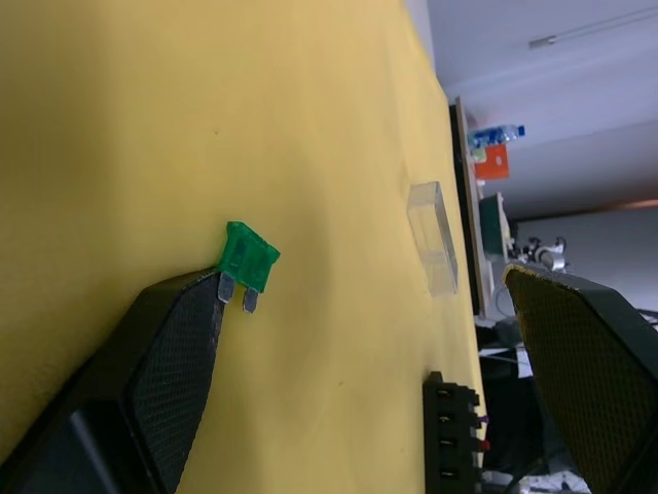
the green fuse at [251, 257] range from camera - 11 centimeters
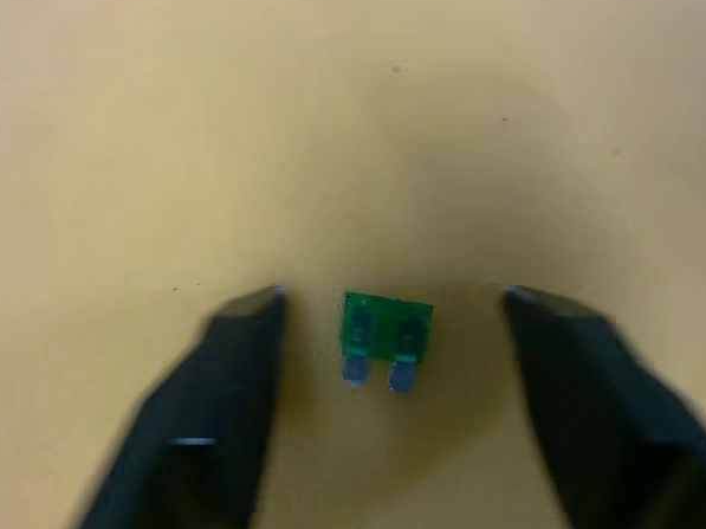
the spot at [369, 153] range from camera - 12 centimeters
